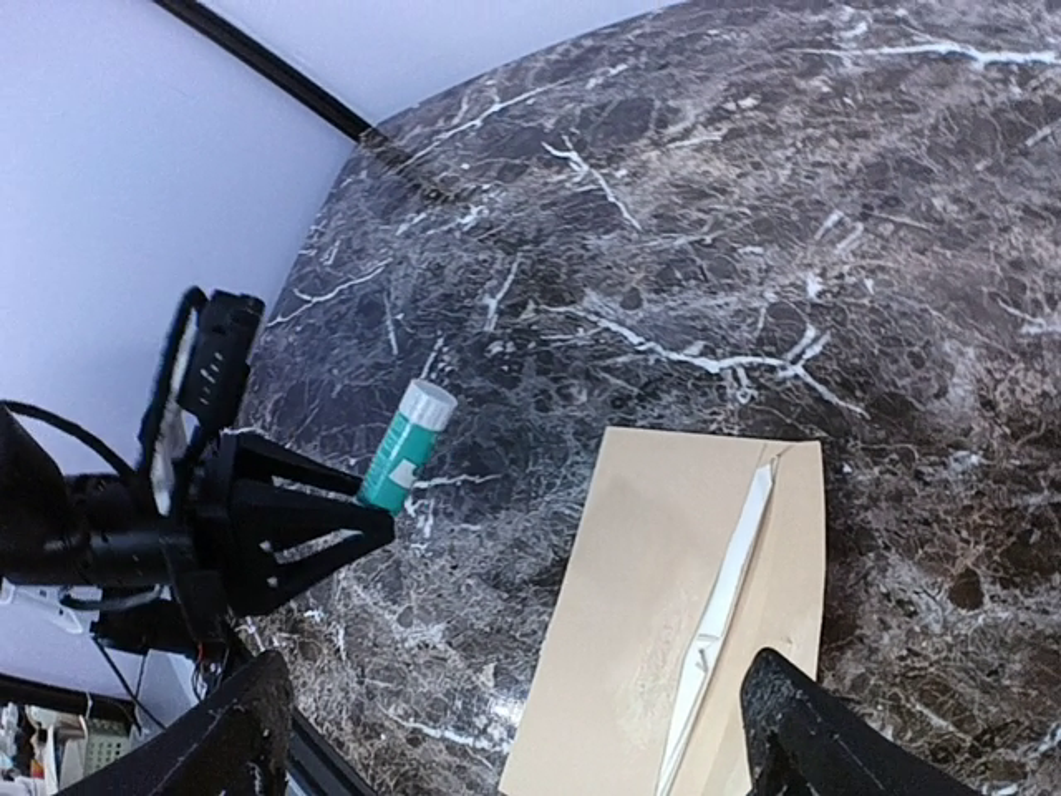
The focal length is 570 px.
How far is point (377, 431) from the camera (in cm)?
46.8
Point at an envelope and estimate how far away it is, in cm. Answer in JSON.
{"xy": [657, 630], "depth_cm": 25.0}
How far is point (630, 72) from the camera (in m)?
0.435
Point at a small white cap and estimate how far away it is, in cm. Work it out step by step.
Location: (425, 405)
Edge pixels: (404, 393), (450, 416)
Span in the image = √((450 − 404)² + (416 − 393)²) = 51 px
True span ≈ 2.4 cm
Distance from the camera = focal length × true span ÷ span in the image = 570 × 2.4 ÷ 51 = 26.8 cm
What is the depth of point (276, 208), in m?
0.789
